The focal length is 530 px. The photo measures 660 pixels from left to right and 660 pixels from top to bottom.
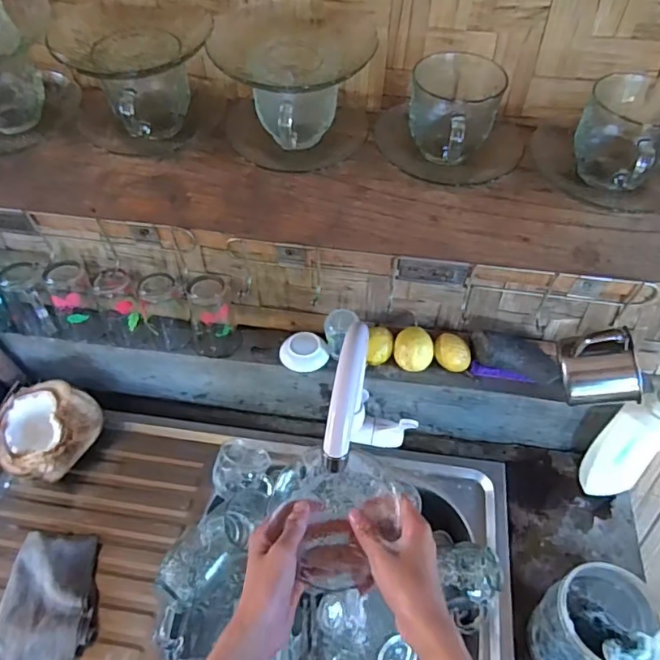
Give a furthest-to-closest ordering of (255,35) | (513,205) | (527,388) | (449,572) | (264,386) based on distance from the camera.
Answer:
1. (264,386)
2. (527,388)
3. (449,572)
4. (255,35)
5. (513,205)

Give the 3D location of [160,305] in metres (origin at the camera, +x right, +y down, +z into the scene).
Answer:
(-0.238, -0.035, 0.739)

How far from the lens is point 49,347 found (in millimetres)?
813

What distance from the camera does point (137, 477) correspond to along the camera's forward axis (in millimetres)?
855

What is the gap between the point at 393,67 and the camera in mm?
524

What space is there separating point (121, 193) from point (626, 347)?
47.1 cm

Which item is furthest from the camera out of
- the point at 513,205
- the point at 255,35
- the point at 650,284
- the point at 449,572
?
the point at 449,572

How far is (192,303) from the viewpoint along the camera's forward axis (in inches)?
28.35

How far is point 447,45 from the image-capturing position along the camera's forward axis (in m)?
0.50

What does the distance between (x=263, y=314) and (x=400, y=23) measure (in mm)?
431

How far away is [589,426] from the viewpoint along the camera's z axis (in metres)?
0.74

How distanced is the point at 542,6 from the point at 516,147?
0.12 m

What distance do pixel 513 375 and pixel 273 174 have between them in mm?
422

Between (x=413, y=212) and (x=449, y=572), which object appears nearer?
(x=413, y=212)

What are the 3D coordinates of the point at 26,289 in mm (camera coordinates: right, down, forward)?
(-427, -56, 739)

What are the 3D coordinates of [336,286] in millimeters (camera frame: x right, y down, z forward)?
(9, -61, 740)

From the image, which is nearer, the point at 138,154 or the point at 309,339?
the point at 138,154

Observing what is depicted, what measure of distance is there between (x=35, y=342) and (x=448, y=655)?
2.346 ft

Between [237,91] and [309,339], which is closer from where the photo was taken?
[237,91]

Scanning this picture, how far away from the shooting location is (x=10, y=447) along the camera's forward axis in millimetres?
747

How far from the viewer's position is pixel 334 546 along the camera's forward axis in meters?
0.54

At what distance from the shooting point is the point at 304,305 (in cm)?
76.7

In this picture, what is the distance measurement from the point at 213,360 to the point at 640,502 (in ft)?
2.41
